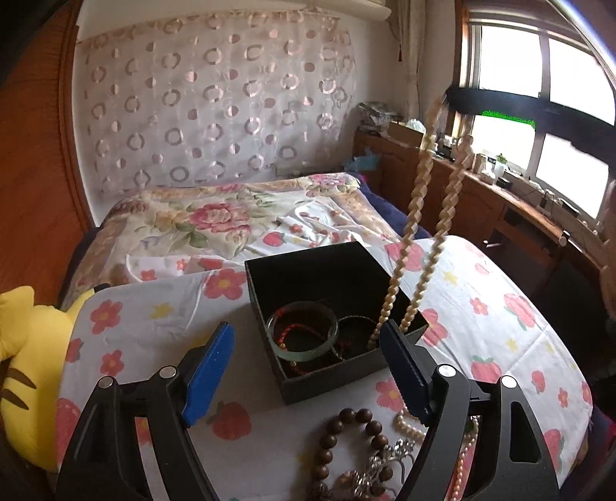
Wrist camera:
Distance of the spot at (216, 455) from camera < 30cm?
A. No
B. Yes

B

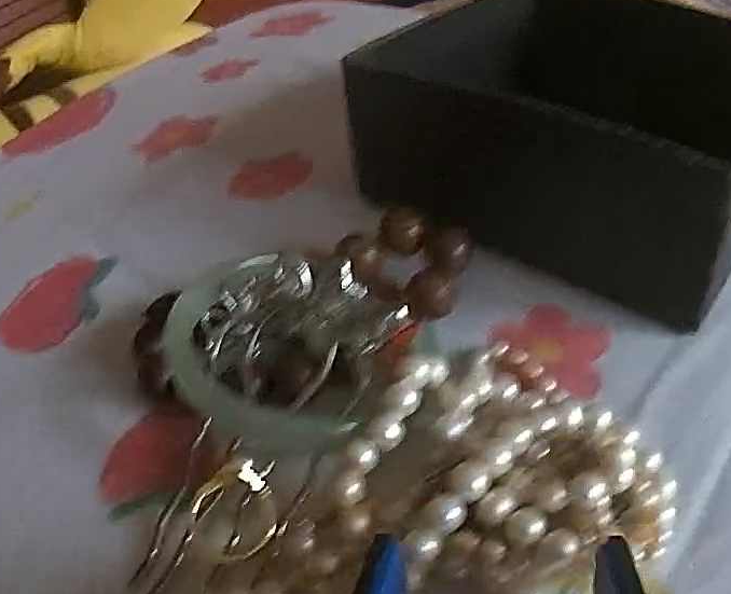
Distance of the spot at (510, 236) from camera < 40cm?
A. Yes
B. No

A

